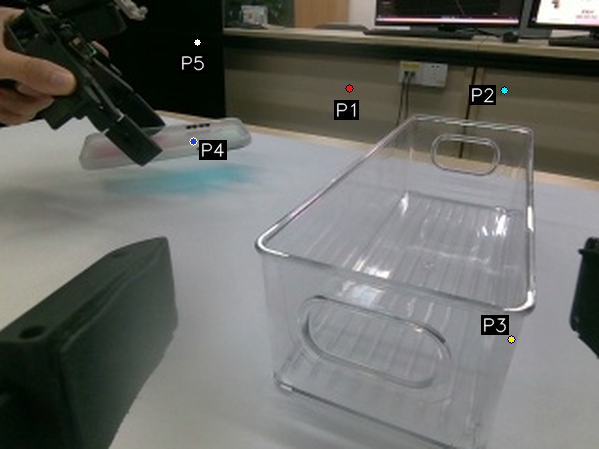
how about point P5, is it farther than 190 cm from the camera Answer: no
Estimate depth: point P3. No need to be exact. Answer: approx. 12 cm
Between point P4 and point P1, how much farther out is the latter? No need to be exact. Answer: approx. 118 cm
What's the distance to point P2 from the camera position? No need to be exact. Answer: approx. 136 cm
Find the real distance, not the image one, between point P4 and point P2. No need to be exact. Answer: approx. 132 cm
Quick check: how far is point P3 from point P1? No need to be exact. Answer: approx. 158 cm
